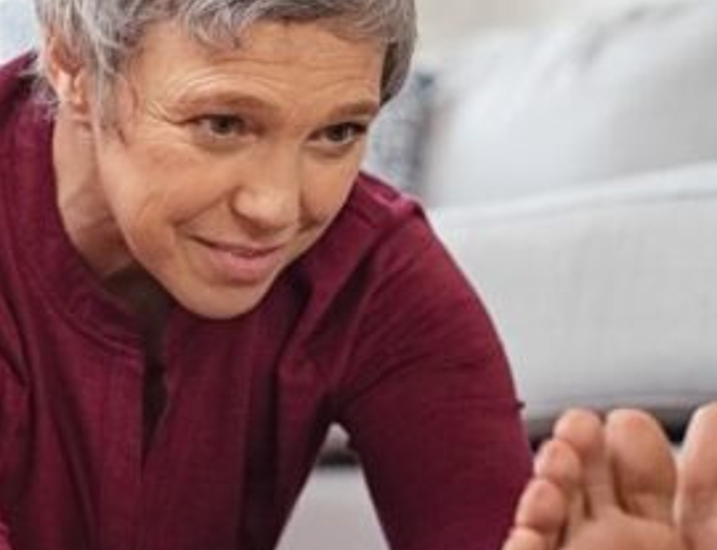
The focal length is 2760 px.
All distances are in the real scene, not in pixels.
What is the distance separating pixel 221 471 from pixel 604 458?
0.55 m

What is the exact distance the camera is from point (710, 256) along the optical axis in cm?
235

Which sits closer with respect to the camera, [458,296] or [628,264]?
[458,296]

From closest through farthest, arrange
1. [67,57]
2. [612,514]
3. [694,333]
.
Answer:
[612,514], [67,57], [694,333]

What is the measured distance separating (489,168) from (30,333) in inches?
65.9

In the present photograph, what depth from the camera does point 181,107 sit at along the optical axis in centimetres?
147

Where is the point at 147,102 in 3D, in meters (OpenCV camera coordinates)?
(-0.11, -0.09, 1.50)

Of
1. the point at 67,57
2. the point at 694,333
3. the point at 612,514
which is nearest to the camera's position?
the point at 612,514

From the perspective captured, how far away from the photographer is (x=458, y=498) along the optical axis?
5.64 ft

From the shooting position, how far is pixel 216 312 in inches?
61.5

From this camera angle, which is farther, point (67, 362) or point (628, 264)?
point (628, 264)

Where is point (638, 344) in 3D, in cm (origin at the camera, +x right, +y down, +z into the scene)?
(24, 6, 239)

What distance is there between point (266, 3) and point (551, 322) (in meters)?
1.07

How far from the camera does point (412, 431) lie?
5.69ft

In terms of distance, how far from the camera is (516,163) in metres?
3.24

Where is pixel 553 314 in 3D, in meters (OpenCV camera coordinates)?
(0.18, 0.04, 2.48)

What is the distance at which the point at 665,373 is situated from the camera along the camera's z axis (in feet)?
7.73

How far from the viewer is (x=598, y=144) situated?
10.4ft

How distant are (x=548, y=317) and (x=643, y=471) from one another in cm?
126

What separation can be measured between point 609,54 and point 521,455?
1.59 meters

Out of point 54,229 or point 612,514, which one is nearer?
point 612,514

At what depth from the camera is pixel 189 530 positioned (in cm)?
176

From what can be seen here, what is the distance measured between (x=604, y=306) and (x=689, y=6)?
0.94 m
